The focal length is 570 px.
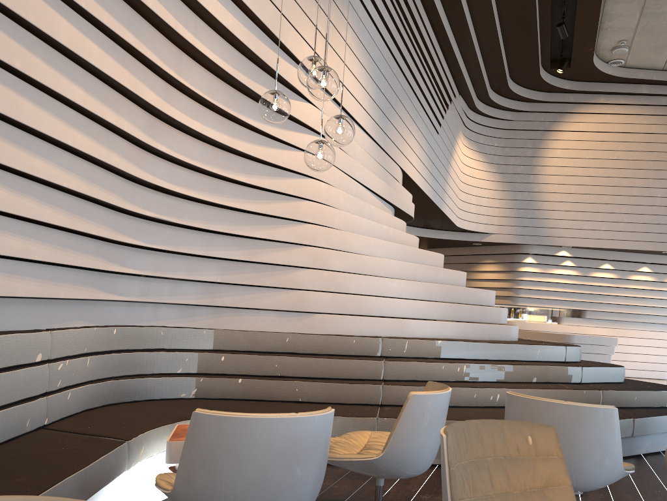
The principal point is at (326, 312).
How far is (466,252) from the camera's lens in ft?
43.1

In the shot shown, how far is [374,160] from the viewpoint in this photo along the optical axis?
5.96 metres

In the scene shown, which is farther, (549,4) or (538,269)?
(538,269)

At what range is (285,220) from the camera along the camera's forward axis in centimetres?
450

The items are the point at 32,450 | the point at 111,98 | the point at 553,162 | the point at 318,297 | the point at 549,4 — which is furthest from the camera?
the point at 553,162

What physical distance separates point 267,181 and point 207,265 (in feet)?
2.52

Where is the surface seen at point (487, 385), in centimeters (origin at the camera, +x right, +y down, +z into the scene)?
(139, 63, 497)

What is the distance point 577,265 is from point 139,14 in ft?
37.0

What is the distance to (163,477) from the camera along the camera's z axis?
233 centimetres

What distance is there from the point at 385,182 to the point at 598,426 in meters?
4.19

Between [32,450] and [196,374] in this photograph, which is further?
[196,374]

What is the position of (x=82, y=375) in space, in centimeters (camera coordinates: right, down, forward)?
(-150, 38, 353)

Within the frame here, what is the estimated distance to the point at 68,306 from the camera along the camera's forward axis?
3369mm

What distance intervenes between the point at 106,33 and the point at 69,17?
0.89ft

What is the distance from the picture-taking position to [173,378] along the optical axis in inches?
166

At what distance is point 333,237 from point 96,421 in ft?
7.89

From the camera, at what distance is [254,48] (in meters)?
3.61

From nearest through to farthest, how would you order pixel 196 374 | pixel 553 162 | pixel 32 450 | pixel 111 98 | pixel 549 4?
pixel 32 450 → pixel 111 98 → pixel 196 374 → pixel 549 4 → pixel 553 162

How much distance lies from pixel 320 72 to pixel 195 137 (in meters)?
1.23

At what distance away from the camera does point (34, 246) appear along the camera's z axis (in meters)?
2.73

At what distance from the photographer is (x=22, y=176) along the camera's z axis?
2586mm

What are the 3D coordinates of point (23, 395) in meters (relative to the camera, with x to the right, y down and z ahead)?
(-1.53, 0.42, 2.89)
